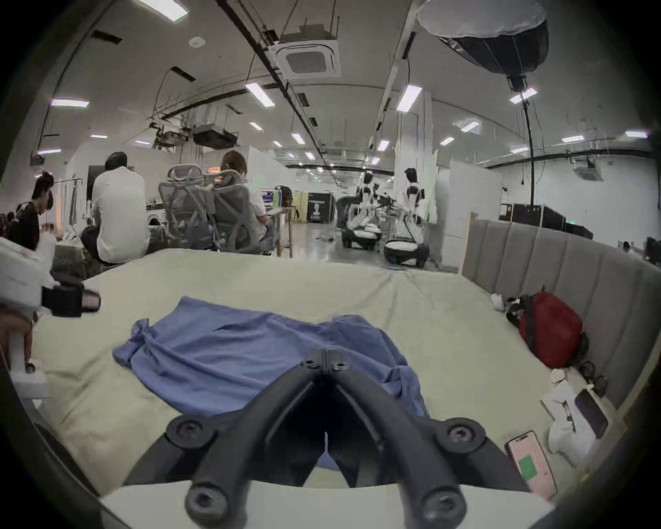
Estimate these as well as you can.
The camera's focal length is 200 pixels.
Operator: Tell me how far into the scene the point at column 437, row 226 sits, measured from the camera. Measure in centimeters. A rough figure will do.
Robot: approx. 311 cm
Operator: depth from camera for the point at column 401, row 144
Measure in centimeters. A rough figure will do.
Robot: approx. 500 cm
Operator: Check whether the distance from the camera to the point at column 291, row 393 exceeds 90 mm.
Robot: no
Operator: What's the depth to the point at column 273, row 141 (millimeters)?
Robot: approx. 6765 mm
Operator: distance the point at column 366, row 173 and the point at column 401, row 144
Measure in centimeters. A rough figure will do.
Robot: approx. 271 cm
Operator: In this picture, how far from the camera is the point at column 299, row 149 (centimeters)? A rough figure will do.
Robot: approx. 710 cm
